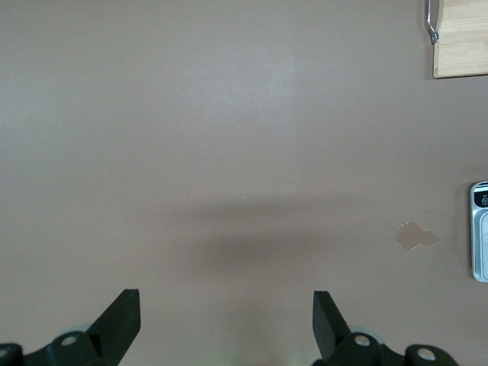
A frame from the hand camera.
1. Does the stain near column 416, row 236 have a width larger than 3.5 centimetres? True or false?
True
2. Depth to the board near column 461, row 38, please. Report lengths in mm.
525 millimetres
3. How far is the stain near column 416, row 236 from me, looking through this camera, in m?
0.594 metres
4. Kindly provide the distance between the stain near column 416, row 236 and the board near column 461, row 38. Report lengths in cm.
37.5 centimetres
